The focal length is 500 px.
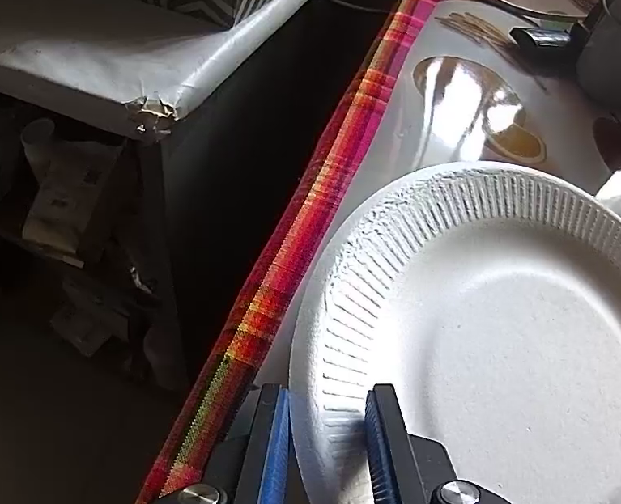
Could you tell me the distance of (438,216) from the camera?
16.3 centimetres

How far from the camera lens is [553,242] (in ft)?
0.572

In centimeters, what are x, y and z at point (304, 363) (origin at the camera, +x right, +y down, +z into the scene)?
(-0.1, 2.8, 12.2)

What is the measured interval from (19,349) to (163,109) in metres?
0.704

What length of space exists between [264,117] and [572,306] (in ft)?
0.943

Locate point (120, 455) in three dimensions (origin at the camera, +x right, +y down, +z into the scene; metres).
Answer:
(-0.290, 0.305, 0.670)

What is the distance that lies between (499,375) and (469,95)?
155mm

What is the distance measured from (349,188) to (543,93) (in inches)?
6.22

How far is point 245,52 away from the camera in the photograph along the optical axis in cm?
25.7

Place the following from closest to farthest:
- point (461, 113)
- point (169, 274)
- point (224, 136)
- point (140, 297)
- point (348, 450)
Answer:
1. point (348, 450)
2. point (461, 113)
3. point (224, 136)
4. point (169, 274)
5. point (140, 297)

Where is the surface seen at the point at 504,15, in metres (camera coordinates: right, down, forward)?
(0.138, -0.172, 0.311)

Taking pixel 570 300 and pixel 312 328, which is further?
pixel 570 300

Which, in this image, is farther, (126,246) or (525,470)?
(126,246)

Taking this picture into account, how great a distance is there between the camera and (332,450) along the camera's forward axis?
0.369 feet

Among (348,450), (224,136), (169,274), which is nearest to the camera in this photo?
(348,450)

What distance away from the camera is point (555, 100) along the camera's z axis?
0.261 meters

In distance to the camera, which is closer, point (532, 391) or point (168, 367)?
point (532, 391)

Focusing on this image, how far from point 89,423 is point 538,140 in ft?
2.368

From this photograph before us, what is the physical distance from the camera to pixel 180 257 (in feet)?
1.183

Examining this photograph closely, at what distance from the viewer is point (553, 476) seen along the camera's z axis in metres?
0.132

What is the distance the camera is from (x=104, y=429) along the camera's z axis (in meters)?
0.687

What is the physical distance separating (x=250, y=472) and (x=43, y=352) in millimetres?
789

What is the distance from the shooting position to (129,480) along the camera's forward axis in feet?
2.141
